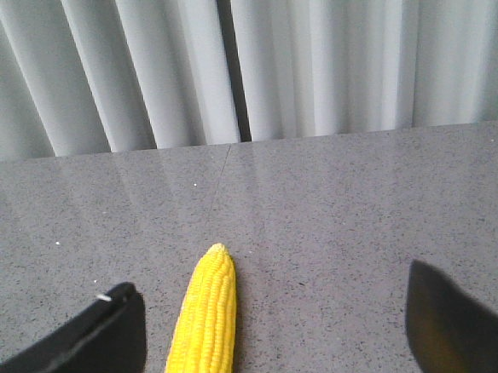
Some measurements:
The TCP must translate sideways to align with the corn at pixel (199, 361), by 5.7 centimeters left.
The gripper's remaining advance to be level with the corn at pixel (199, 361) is 15.5 centimeters.
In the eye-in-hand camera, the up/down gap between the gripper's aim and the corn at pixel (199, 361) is 15.8 centimeters down.
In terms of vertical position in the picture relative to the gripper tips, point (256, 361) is further down.
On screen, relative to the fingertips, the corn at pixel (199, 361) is lower.
